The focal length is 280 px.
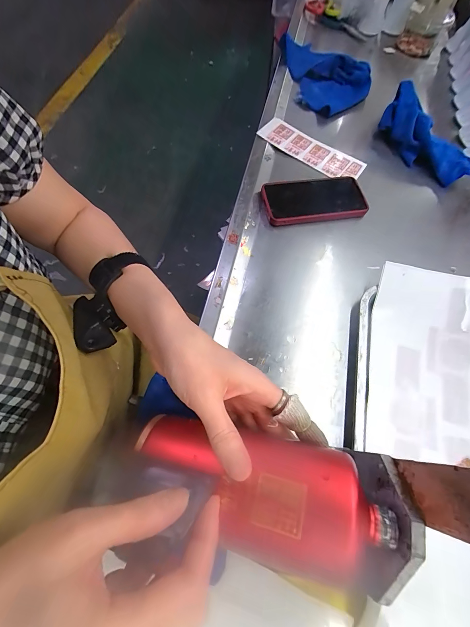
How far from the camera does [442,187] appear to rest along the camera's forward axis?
536mm

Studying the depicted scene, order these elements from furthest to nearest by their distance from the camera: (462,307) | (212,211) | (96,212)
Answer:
(212,211) → (462,307) → (96,212)

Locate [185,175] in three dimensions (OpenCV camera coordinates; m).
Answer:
(-0.282, -0.794, 1.619)

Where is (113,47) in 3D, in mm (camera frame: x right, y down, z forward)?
(-817, -1782, 1890)

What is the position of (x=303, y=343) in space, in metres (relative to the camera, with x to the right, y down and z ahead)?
(0.092, 0.041, 0.377)

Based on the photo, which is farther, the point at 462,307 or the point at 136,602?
the point at 462,307

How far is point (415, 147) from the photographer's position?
542 mm

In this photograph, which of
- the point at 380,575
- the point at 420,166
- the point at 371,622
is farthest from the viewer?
the point at 420,166

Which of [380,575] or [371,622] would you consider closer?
[380,575]

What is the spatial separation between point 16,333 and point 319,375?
314mm

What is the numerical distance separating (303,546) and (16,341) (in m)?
0.239

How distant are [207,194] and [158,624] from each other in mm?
1729

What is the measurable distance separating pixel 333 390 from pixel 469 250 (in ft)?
1.328

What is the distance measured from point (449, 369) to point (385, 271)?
0.152m

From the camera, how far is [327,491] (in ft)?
0.651

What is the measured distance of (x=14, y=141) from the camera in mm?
206

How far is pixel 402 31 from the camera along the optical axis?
753mm

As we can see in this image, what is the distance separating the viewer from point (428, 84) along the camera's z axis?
2.596 ft

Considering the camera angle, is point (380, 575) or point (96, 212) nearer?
point (380, 575)

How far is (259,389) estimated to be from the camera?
0.729 ft

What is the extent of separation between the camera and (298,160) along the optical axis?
519 mm

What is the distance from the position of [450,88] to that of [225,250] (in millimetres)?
759

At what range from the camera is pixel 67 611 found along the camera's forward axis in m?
0.129
